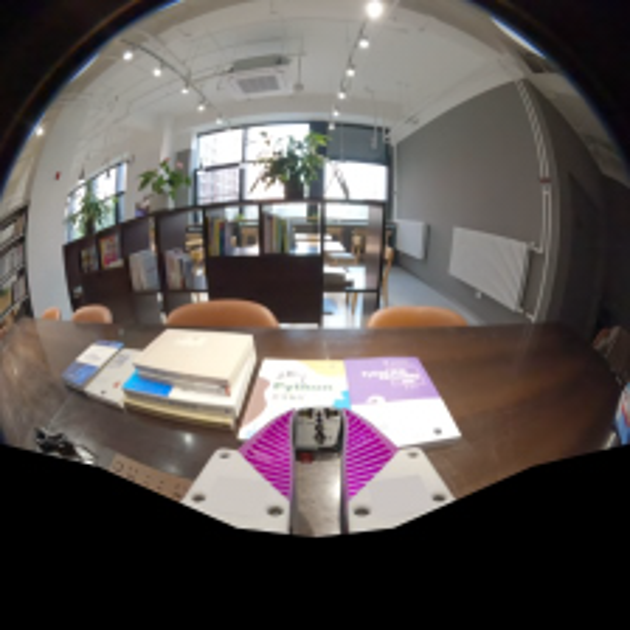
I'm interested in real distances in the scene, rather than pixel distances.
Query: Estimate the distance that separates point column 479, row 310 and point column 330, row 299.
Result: 2.07 m.
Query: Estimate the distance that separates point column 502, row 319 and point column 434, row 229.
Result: 2.16 m.
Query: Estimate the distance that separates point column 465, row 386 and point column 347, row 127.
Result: 6.36 m.
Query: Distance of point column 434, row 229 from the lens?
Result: 3.76 m.
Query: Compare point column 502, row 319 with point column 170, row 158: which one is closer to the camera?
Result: Point column 502, row 319.
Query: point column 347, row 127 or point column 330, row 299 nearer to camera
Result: Point column 330, row 299.
